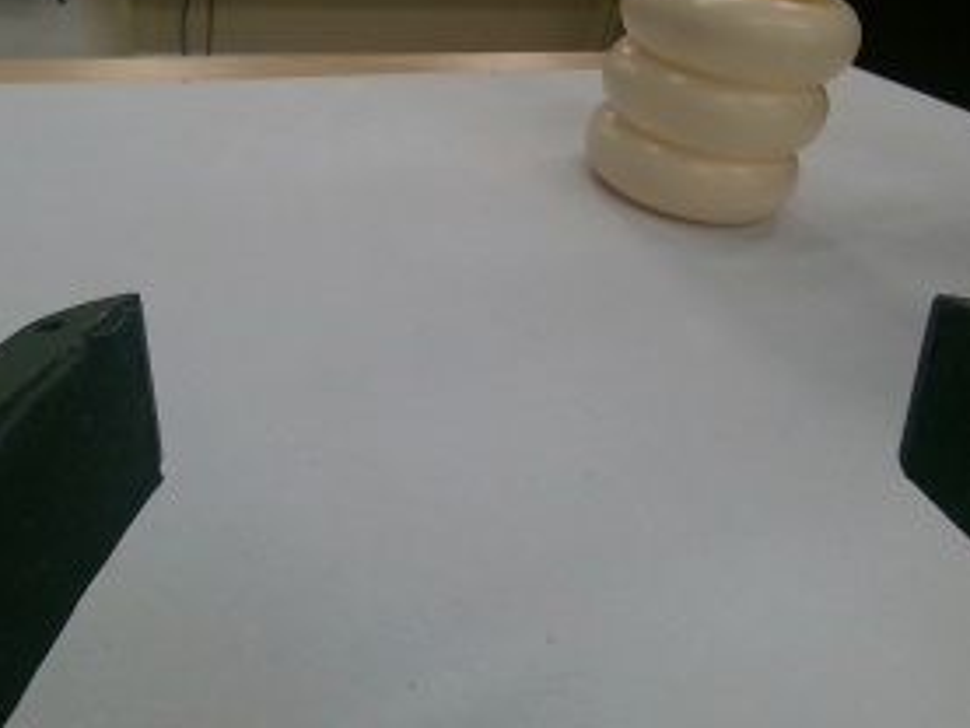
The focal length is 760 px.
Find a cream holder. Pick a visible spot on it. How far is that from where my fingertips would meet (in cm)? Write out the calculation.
Where the fingertips would meet: at (516, 321), depth ≈ 11.2 cm
Cream holder: at (730, 54), depth ≈ 30.6 cm
Ahead = object depth − fingertip depth = 30.6 − 11.2 = 19.4 cm
Right of the fingertips ≈ 10.4 cm
Down from the fingertips ≈ -10.5 cm
Straight-line distance = √(ahead² + right² + down²) = √(19.4² + 10.4² + (-10.5)²) = 24.4 cm
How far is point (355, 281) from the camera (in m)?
0.27
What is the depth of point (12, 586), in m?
0.06
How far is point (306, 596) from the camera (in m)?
0.16
